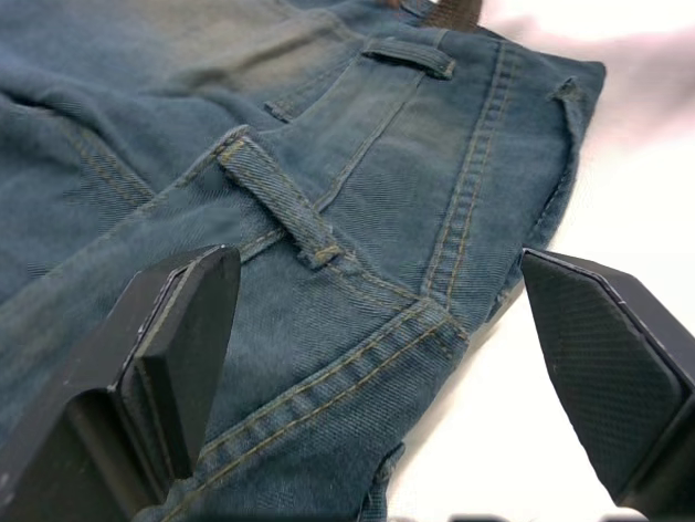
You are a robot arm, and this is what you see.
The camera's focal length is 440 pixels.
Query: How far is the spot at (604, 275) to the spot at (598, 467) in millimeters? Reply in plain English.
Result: The segment joining the spot at (604, 275) and the spot at (598, 467) has a length of 33 mm.
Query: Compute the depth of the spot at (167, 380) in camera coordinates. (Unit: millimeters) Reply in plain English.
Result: The camera sees the spot at (167, 380) at a depth of 62 mm.
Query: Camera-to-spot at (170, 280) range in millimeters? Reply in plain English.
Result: The spot at (170, 280) sits 72 mm from the camera.
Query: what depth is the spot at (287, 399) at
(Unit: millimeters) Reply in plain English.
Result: From where the picture was taken, the spot at (287, 399) is about 150 mm away.
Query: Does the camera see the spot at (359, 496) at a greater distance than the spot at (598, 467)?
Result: yes
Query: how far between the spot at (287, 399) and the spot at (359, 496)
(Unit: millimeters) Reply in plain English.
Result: The estimated distance from the spot at (359, 496) to the spot at (287, 399) is 39 mm.
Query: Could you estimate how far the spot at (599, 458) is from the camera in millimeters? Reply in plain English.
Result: Measured from the camera, the spot at (599, 458) is 73 mm away.
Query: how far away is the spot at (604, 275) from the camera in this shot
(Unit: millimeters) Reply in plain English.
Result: The range from the camera to the spot at (604, 275) is 77 mm.
